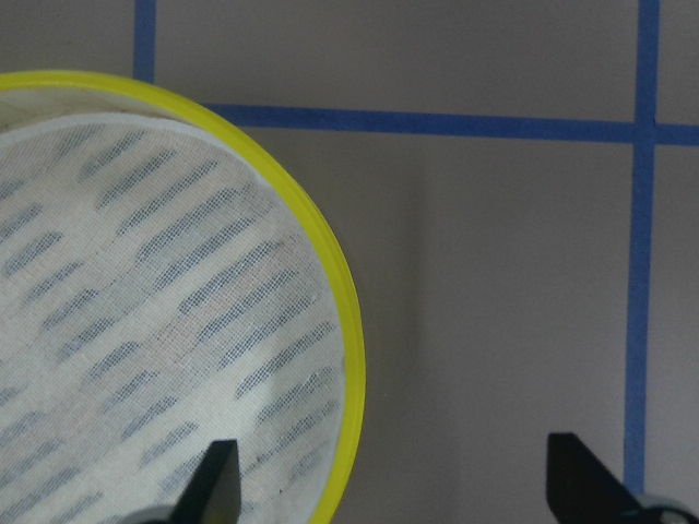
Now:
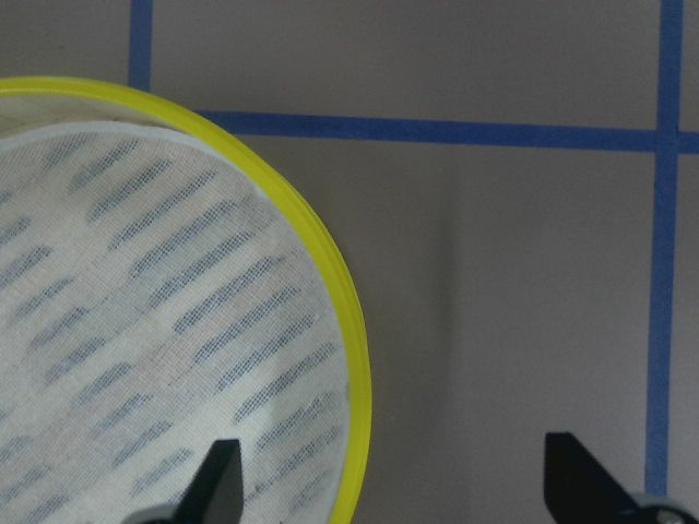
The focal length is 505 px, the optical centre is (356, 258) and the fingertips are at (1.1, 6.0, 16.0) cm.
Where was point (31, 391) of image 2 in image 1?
[43, 368]
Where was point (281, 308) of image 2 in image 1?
[280, 289]
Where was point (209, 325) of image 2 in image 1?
[212, 306]
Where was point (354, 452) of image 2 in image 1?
[349, 423]
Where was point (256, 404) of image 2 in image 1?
[257, 380]
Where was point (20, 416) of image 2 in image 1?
[33, 392]
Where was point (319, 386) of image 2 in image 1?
[316, 362]
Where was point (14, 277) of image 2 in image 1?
[27, 261]
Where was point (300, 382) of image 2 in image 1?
[299, 359]
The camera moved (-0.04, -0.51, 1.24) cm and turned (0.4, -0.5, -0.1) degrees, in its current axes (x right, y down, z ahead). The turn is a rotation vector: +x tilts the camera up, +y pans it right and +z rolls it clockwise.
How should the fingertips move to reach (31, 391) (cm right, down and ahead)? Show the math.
Match in image 1: (43, 368)
Lens distortion: small
Without the rotation = (43, 368) rotated by (-0.4, 0.5, 0.1) degrees = (48, 371)
Disparity in y = 371 − 391 = -20 px
Pixels from centre = 371 − 258 = 113 px
Depth = (focal length × move down − pixels from centre × move ahead) ÷ disparity = (505 × (-0.51) − 113 × 1.24) ÷ (-20) = (-257.55 − 140.12) ÷ (-20) = -397.67 ÷ (-20) = 19.9 cm
Right of the camera = (x − centre x) × depth ÷ focal length = (31 − 356) × 19.9 ÷ 505 = -12.8 cm
Down from the camera = (y − centre y) × depth ÷ focal length = (391 − 258) × 19.9 ÷ 505 = 5.2 cm
From the fingertips = (right, down, depth) − fingertips = (-12.8, 5.2, 19.9) − (1.1, 6.0, 16.0) = (-13.9, -0.8, 3.9) cm
Between the fingers? no
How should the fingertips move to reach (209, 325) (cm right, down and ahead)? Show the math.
Match in image 1: (212, 306)
Lens distortion: small
Without the rotation = (212, 306) rotated by (-0.4, 0.5, 0.1) degrees = (217, 309)
Disparity in y = 309 − 325 = -16 px
Pixels from centre = 309 − 258 = 51 px
Depth = (focal length × move down − pixels from centre × move ahead) ÷ disparity = (505 × (-0.51) − 51 × 1.24) ÷ (-16) = (-257.55 − 63.24) ÷ (-16) = -320.79 ÷ (-16) = 20.0 cm
Right of the camera = (x − centre x) × depth ÷ focal length = (209 − 356) × 20.0 ÷ 505 = -5.8 cm
Down from the camera = (y − centre y) × depth ÷ focal length = (325 − 258) × 20.0 ÷ 505 = 2.7 cm
From the fingertips = (right, down, depth) − fingertips = (-5.8, 2.7, 20.0) − (1.1, 6.0, 16.0) = (-6.9, -3.3, 4.0) cm
Between the fingers? no
